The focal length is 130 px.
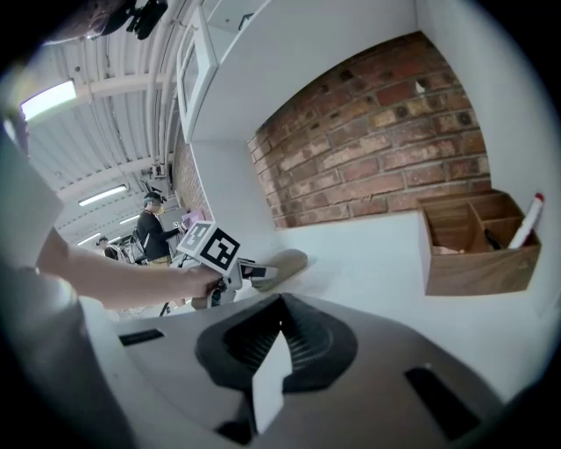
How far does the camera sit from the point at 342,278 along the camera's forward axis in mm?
265

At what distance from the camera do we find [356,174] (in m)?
0.36

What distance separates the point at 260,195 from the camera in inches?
21.38

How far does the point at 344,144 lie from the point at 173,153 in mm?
2989

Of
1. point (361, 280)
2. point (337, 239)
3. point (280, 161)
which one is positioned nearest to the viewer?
point (361, 280)

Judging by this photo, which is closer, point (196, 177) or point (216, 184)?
point (216, 184)

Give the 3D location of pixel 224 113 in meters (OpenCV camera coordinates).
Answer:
(-0.169, -0.336, 0.307)

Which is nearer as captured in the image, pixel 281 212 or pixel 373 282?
pixel 373 282

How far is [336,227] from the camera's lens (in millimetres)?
383

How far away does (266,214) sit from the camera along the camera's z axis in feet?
1.82

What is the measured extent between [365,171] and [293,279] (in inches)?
14.55

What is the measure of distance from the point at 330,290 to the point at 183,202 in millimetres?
3062

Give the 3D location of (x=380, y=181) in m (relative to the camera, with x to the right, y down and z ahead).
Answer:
(0.284, -0.128, 0.316)

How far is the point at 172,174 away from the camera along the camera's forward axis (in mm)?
2550

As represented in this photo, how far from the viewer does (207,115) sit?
284 mm

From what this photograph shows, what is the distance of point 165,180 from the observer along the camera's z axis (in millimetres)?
2632

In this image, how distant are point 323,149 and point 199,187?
57.45 inches

